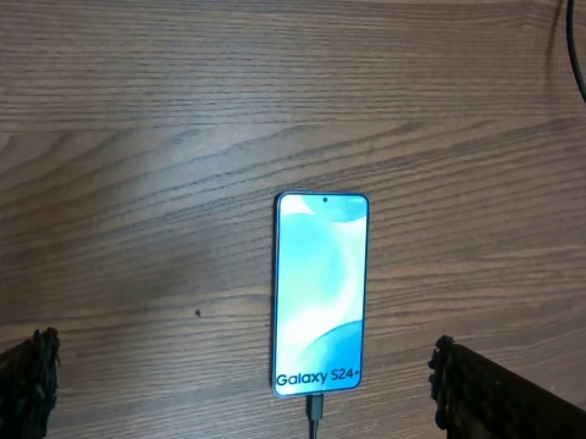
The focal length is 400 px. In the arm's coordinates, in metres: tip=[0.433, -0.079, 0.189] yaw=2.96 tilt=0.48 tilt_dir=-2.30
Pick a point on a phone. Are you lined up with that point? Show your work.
Phone: pixel (322, 220)
Where the gripper would land: (176, 253)
Offset right in the image: about 0.108 m
Offset up in the image: about 0.024 m
Image right, in the arm's axes = (cos(yaw), sin(yaw)) = (cos(2.96), sin(2.96)) = (-0.984, 0.181)
Image up, in the arm's axes = (-sin(yaw), cos(yaw)) = (-0.181, -0.984)
Move = offset right * image right + offset up * image up = 0.108 * (-0.984, 0.181) + 0.024 * (-0.181, -0.984) = (-0.111, -0.004) m
New position = tip + move = (0.433, -0.079) + (-0.111, -0.004) = (0.322, -0.083) m
Length of the move = sqrt((-0.111)^2 + (-0.004)^2) = 0.111 m
Lined up (within 0.02 m)? 0.111 >= 0.02, so no
